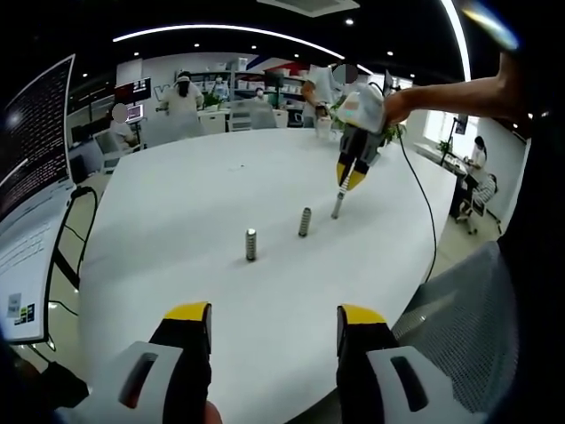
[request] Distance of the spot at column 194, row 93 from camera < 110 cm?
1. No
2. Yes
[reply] 1. No
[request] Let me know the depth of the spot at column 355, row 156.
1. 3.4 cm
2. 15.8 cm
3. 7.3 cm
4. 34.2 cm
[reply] 4. 34.2 cm
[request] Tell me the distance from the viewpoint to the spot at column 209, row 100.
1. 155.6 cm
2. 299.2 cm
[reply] 2. 299.2 cm
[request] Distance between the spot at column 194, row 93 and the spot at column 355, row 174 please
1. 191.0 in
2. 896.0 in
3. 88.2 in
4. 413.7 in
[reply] 3. 88.2 in
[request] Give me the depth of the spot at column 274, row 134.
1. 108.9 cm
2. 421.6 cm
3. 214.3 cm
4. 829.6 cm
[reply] 1. 108.9 cm
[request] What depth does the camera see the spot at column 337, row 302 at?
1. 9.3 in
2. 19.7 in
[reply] 1. 9.3 in
